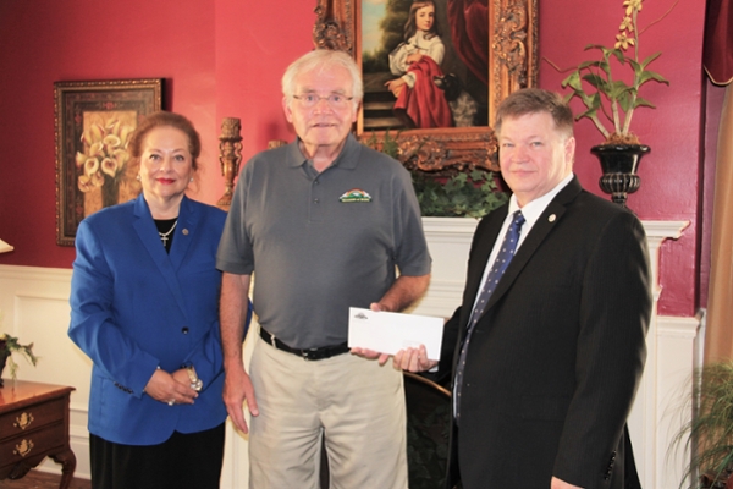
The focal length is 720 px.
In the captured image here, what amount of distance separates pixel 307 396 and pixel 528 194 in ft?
3.01

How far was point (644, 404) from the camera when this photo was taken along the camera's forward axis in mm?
2875

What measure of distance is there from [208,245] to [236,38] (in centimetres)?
174

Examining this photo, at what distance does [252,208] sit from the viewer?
2.19 metres

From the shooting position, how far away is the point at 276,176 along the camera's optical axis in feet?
7.20

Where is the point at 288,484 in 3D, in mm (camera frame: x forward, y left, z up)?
(2195, 238, -737)

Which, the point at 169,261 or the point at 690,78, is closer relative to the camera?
the point at 169,261

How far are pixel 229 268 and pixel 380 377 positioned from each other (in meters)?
0.58

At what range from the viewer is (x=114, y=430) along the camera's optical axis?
7.16 feet

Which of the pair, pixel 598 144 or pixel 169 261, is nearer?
pixel 169 261

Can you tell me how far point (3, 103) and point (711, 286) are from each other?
14.1ft

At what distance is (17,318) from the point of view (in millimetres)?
4609

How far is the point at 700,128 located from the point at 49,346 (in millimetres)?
3913

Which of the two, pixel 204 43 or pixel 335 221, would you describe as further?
pixel 204 43

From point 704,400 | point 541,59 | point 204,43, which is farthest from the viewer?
point 204,43

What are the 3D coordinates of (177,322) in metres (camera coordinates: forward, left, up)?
(2.22, 0.59, -0.24)

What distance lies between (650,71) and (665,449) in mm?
1504

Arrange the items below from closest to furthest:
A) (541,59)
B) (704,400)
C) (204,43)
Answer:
1. (704,400)
2. (541,59)
3. (204,43)

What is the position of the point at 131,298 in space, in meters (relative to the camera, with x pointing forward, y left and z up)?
(2.20, 0.72, -0.17)

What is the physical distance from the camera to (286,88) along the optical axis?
2189mm

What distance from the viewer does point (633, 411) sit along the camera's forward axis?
114 inches

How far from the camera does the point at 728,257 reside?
292cm

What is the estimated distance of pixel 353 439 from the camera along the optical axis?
2162 mm
